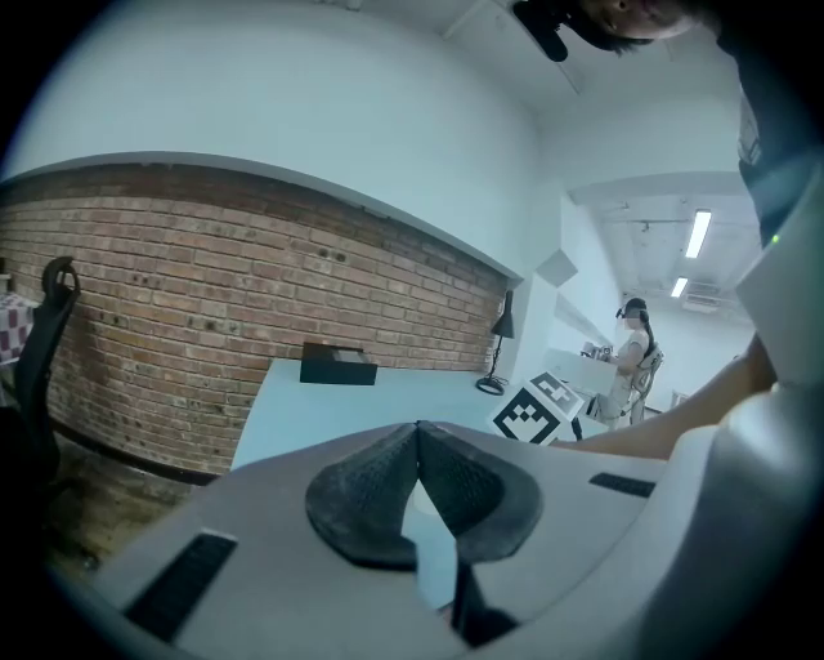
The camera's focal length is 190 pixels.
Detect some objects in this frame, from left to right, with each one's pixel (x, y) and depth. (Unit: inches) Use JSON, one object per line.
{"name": "black box", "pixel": [325, 364], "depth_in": 22.6}
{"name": "black desk lamp", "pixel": [504, 328], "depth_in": 34.5}

